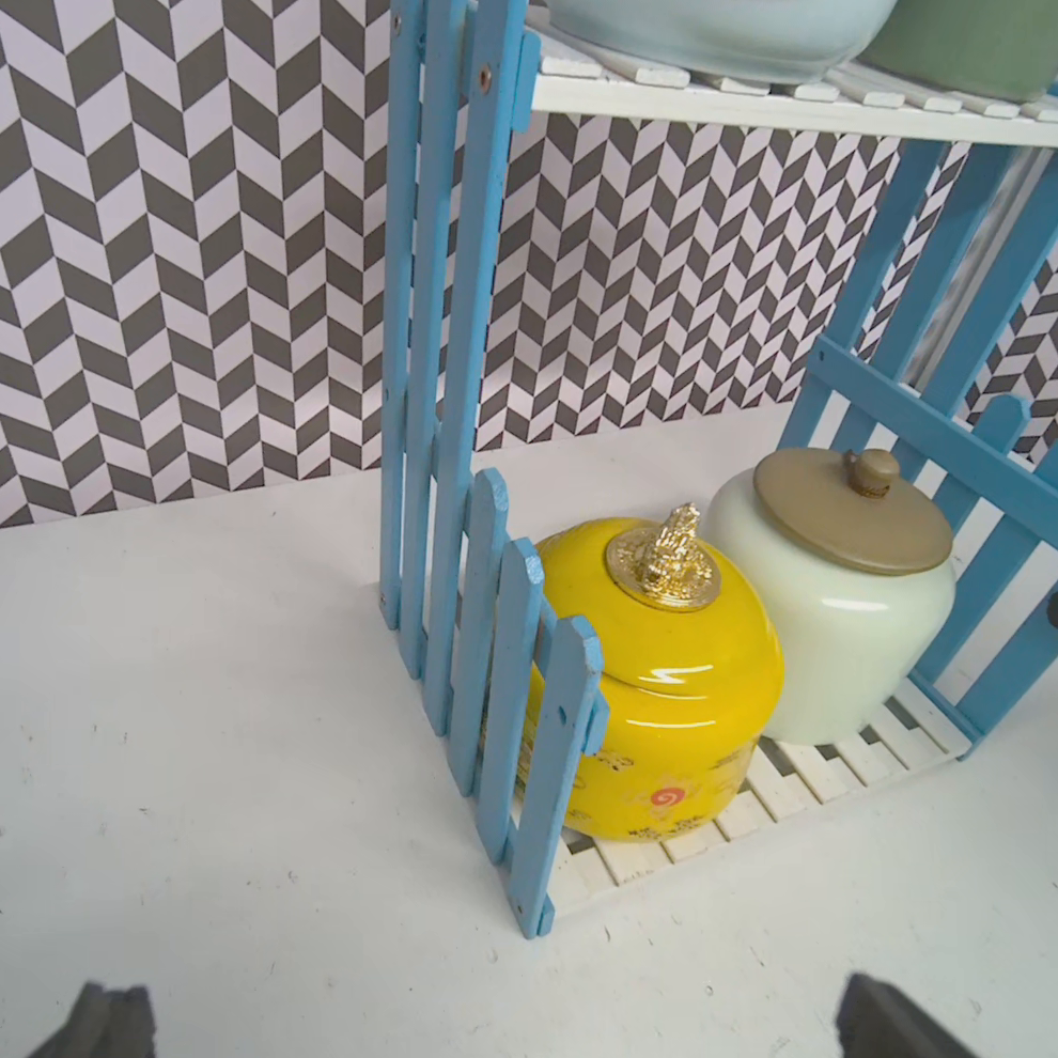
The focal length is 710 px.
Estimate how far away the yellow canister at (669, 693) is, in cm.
28.9
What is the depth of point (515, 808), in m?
0.34
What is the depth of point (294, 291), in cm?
45.7
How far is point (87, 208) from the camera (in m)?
0.38
